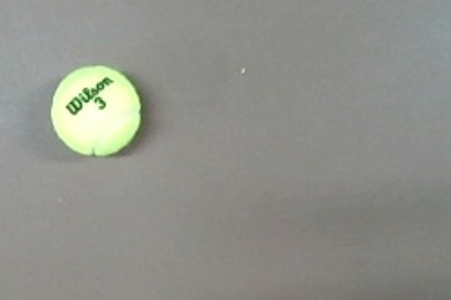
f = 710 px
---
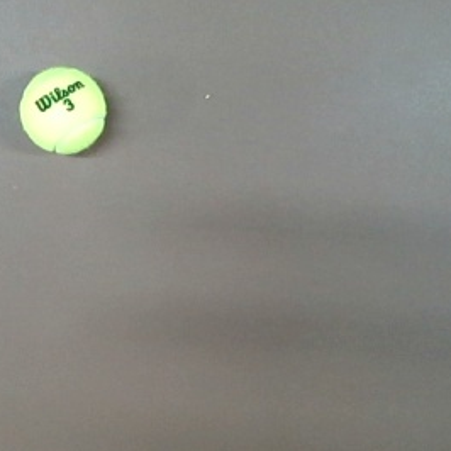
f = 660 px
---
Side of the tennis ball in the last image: left.
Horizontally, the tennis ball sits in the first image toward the left.
